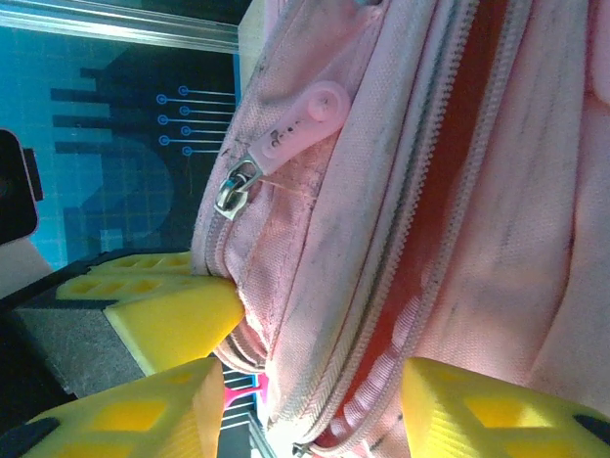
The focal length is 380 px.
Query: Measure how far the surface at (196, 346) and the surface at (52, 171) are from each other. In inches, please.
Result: 25.8in
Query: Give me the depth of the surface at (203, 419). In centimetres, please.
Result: 7.7cm
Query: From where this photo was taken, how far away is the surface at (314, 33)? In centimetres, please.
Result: 10.2cm
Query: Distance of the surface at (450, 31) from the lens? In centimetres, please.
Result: 7.6cm
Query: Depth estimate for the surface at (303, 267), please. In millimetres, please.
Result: 102mm
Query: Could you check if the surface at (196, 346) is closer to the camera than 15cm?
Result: yes
